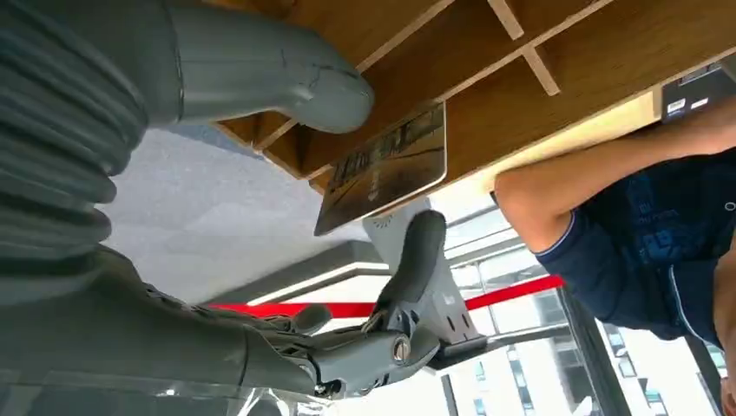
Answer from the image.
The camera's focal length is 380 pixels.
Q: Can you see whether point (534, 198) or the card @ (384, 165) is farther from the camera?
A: point (534, 198)
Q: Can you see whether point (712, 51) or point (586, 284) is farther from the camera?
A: point (586, 284)
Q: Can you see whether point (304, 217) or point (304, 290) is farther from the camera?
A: point (304, 290)
